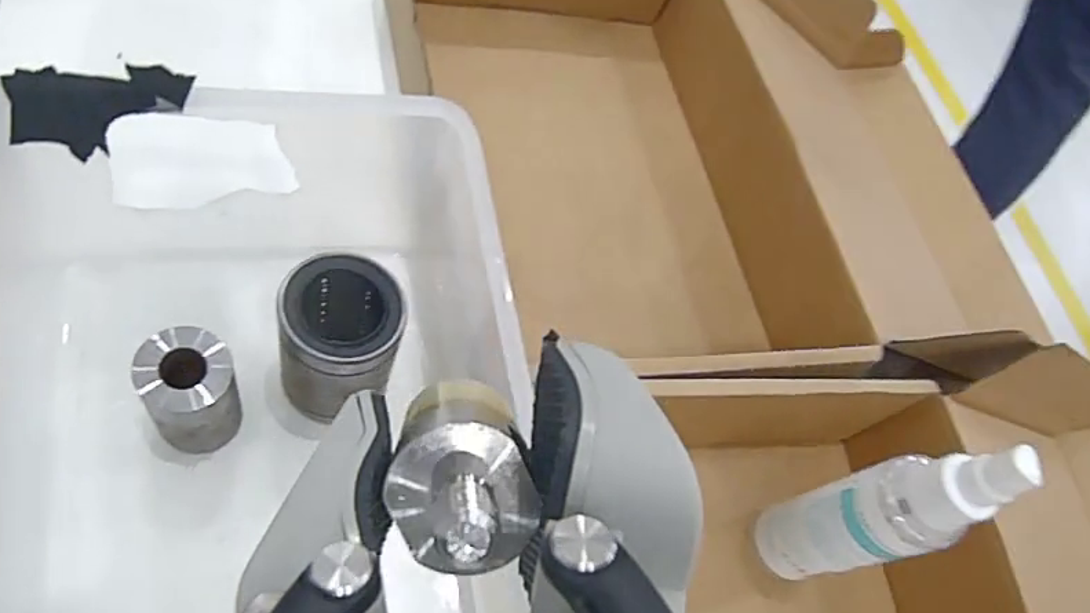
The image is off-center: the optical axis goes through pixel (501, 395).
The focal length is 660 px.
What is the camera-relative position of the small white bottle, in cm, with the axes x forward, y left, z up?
(25.6, -16.5, -4.5)
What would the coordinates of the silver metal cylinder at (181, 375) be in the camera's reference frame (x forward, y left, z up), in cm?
(27.0, 12.6, 0.7)
